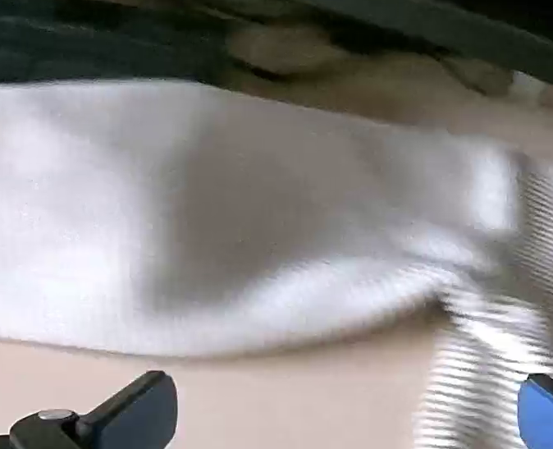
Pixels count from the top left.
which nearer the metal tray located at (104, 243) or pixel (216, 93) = not found
